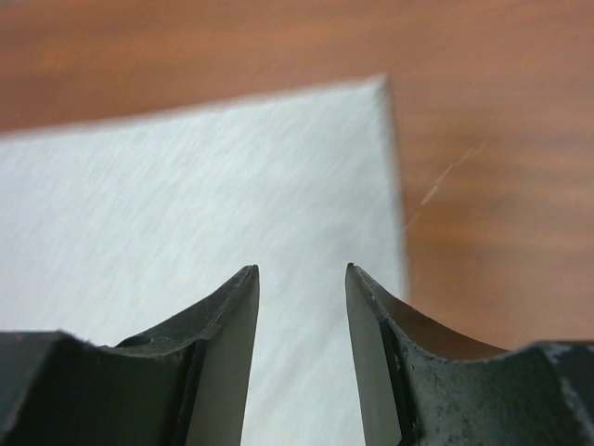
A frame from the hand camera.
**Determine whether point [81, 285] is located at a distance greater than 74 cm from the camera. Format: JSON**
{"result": false}

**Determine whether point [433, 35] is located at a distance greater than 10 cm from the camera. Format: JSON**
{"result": true}

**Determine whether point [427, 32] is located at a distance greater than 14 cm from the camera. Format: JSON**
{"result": true}

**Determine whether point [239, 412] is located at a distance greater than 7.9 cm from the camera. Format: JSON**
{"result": true}

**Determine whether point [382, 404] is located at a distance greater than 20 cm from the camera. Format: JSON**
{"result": false}

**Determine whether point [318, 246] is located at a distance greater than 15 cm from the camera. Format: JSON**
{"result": true}

